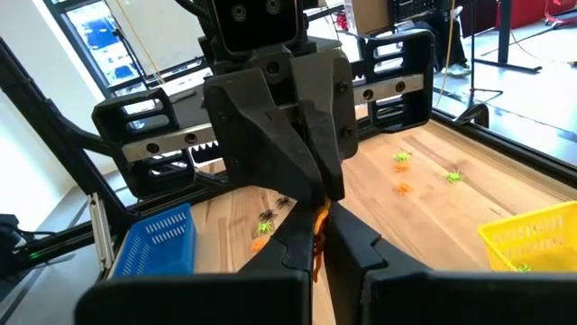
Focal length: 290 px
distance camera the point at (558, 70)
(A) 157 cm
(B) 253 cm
B

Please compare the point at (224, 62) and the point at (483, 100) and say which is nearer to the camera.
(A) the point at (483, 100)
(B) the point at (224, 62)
B

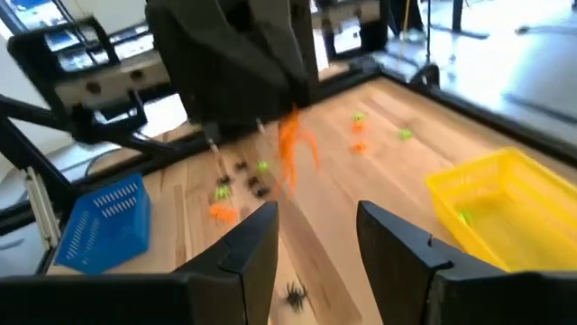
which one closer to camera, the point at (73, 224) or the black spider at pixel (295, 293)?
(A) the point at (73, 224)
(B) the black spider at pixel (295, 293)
B

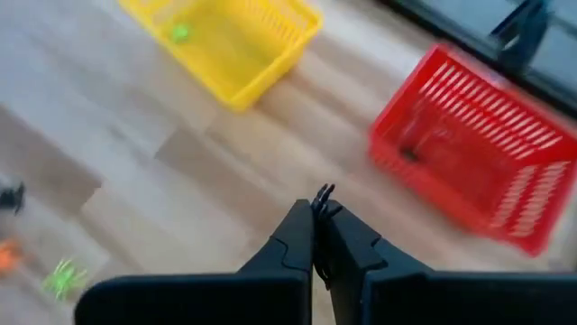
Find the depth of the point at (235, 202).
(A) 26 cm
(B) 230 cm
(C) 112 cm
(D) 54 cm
A

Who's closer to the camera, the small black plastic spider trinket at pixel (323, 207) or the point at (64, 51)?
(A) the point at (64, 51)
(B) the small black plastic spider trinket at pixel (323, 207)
B

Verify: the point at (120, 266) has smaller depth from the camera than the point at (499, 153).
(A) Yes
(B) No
A

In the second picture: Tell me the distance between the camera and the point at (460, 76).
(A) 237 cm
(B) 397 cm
A

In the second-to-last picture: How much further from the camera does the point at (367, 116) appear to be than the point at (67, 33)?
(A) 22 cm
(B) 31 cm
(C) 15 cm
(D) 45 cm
D

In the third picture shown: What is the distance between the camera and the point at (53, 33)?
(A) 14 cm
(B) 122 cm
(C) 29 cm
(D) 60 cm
C

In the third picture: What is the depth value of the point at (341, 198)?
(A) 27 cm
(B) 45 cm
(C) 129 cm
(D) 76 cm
A

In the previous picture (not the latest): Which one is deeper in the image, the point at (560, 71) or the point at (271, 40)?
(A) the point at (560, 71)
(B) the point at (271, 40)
A

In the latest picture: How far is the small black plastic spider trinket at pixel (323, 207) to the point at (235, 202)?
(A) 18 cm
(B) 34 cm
A

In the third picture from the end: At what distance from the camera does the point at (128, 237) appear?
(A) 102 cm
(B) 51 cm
B

